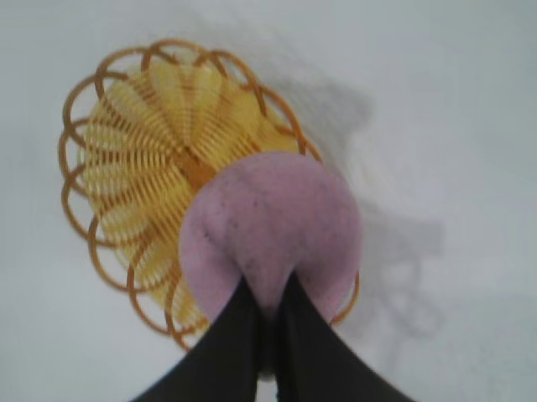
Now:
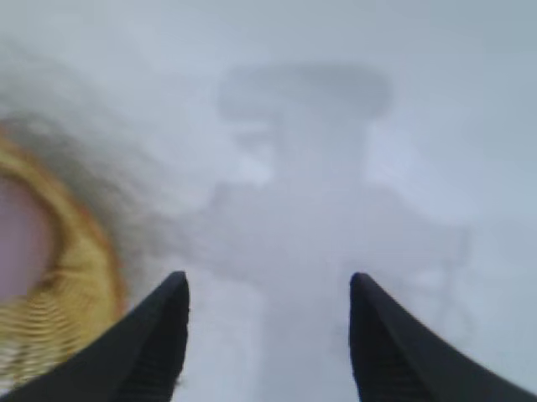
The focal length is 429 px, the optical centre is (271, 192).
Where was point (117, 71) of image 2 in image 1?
[373, 88]
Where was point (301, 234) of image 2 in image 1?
[484, 275]
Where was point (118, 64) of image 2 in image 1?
[376, 82]
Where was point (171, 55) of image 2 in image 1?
[425, 89]
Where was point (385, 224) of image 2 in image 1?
out of view
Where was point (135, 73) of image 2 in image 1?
[388, 94]
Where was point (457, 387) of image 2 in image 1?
on the gripper
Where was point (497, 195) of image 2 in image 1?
out of view
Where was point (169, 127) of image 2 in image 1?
[400, 149]
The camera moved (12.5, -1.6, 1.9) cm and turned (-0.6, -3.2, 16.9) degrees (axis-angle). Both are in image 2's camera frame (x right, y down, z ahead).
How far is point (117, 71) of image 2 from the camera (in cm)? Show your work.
Match in image 1: (373, 88)
Lens distortion: small
With the camera's turn undone = (373, 88) rotated by (0.6, 3.2, -16.9) degrees = (363, 53)
Shift in x = 363 - 117 = 246 px
Pixels from centre = 363 - 271 = 92 px
Depth = (focal length * move right - pixels from centre * move ahead) / shift = (429 * 12.5 - 92 * 1.9) / 246 = (5362.5 - 174.8) / 246 = 5187.7 / 246 = 21.1 cm
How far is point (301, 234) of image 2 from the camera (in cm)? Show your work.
Match in image 1: (484, 275)
Lens distortion: small
With the camera's turn undone = (484, 275) rotated by (0.6, 3.2, -16.9) degrees = (529, 202)
Shift in x = 529 - 301 = 228 px
Pixels from centre = 529 - 271 = 258 px
Depth = (focal length * move right - pixels from centre * move ahead) / shift = (429 * 12.5 - 258 * 1.9) / 228 = (5362.5 - 490.2) / 228 = 4872.3 / 228 = 21.4 cm
